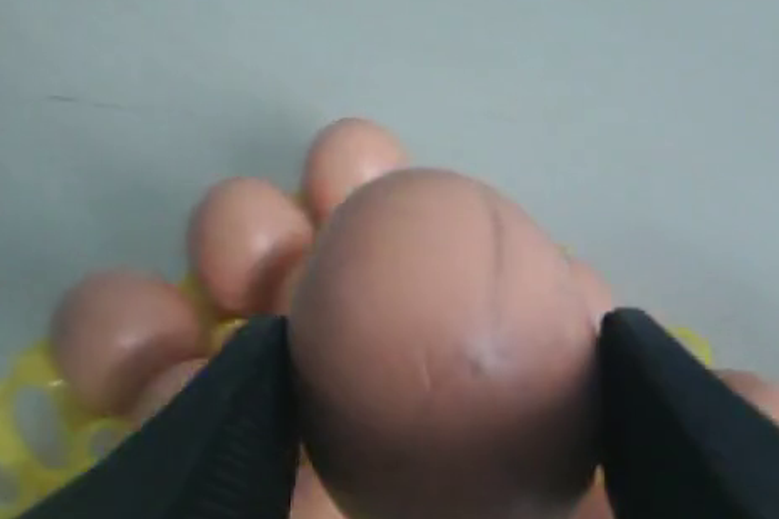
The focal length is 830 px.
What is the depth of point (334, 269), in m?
0.106
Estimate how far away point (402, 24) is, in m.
0.471
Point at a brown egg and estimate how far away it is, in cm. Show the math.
Position in the image: (442, 336)
Edge pixels: (296, 372), (596, 372)
Apparent size = 596 − 296 = 300 px
True size ≈ 3.8 cm
Distance = focal length × true size / apparent size = 830 × 3.8 / 300 = 10.5 cm
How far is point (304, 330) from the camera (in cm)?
10.6
